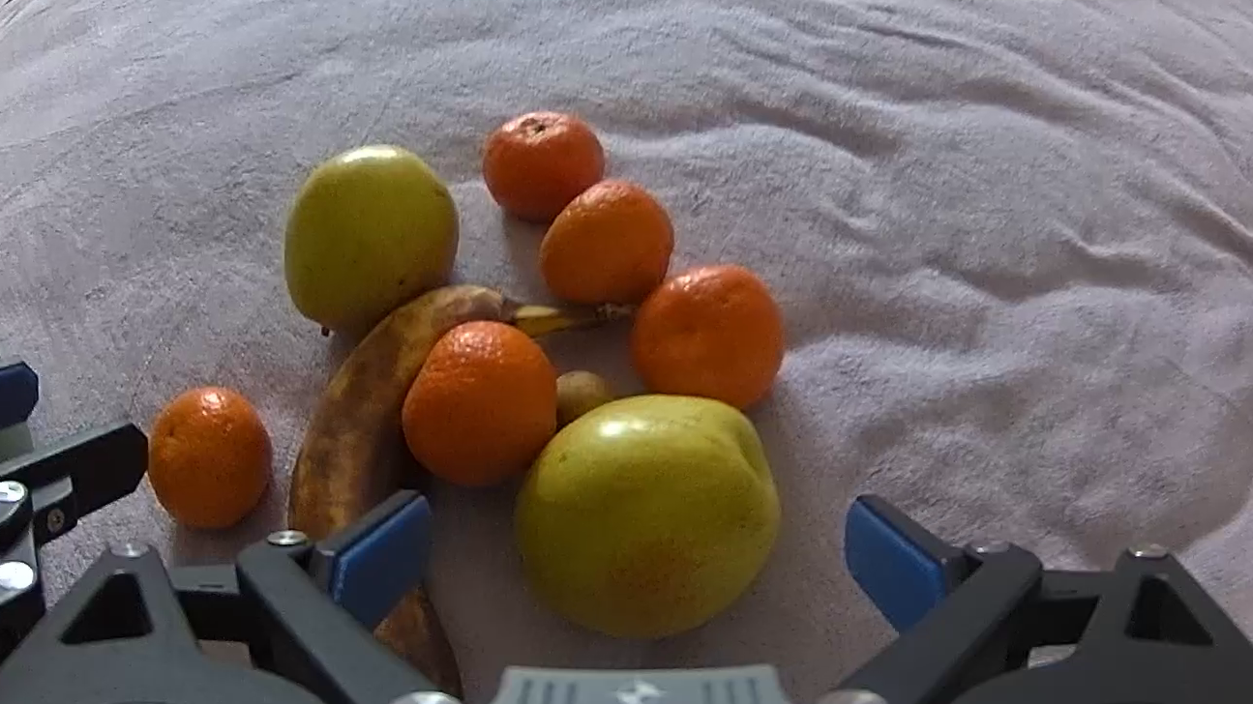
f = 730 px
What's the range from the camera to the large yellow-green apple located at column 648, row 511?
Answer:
16.2 centimetres
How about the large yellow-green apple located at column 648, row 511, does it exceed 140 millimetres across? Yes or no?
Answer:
no
